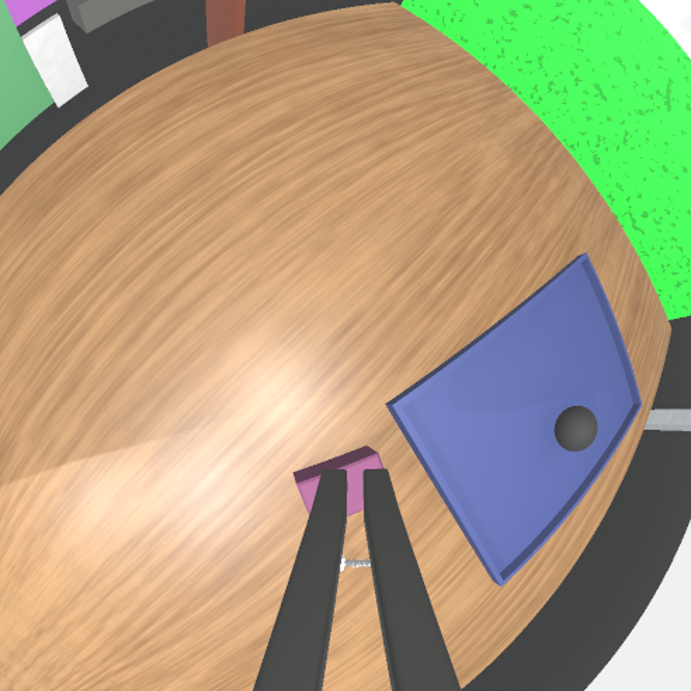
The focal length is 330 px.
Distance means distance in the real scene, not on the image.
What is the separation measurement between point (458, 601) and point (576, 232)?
15.27 inches

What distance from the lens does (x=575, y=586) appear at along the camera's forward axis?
4.427 ft

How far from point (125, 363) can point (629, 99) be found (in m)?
0.580

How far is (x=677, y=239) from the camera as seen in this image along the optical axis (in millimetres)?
273

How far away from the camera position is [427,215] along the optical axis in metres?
0.236

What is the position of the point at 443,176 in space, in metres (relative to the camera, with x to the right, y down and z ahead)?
(0.083, -0.145, 0.245)

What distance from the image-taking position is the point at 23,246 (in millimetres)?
158

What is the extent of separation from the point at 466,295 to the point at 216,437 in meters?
0.202

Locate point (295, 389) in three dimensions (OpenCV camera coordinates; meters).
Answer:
(-0.031, 0.027, 0.198)

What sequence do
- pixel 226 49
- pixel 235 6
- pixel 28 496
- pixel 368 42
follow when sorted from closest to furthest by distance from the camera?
pixel 28 496
pixel 226 49
pixel 368 42
pixel 235 6

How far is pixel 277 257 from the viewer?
8.07 inches

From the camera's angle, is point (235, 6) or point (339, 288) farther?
point (235, 6)

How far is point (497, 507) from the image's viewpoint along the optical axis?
0.718 feet

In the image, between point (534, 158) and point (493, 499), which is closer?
point (493, 499)

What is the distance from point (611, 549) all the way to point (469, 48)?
2.827m

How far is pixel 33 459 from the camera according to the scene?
0.481 feet

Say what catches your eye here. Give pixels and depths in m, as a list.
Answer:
- tray (517, 416): 0.231 m
- ball (576, 429): 0.207 m
- bolt (353, 562): 0.185 m
- block (354, 476): 0.174 m

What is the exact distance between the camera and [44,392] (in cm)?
15.6
